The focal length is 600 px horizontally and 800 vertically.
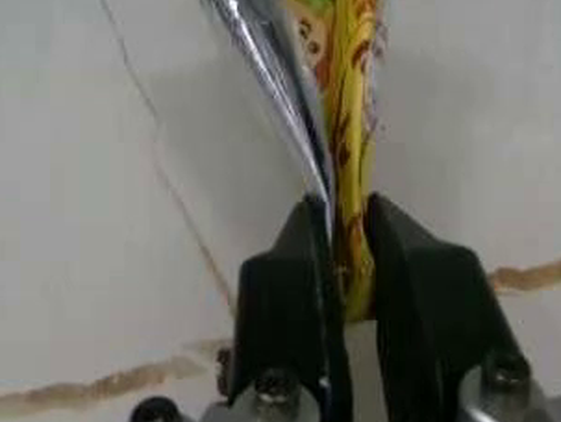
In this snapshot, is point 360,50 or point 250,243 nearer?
point 360,50

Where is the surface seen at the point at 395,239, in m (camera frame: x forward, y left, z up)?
(0.113, -0.022, -0.004)

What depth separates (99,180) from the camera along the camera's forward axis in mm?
170

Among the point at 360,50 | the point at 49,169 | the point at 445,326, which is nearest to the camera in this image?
the point at 445,326

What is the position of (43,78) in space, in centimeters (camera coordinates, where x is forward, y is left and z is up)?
(19.9, 7.9, 3.3)

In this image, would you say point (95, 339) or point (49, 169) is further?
point (49, 169)

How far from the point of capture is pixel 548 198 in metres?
0.15

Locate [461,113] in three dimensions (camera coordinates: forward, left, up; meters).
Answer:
(0.166, -0.050, 0.020)

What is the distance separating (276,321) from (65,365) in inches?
2.53

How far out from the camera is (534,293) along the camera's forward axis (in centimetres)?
13.2

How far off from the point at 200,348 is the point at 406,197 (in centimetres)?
5.9

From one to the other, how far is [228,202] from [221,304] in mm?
25

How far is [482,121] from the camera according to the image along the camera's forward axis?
0.537 ft

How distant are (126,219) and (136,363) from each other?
1.40 inches

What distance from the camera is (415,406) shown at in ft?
0.31

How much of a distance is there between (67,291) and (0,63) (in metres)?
0.09

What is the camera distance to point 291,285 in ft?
0.34

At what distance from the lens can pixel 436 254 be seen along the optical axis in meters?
0.11

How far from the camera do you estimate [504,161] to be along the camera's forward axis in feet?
0.51

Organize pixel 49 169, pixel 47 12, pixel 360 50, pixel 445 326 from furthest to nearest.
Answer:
pixel 47 12, pixel 49 169, pixel 360 50, pixel 445 326

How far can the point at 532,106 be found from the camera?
164mm

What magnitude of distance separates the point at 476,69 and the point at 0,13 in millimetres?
171

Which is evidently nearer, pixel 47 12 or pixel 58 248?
pixel 58 248
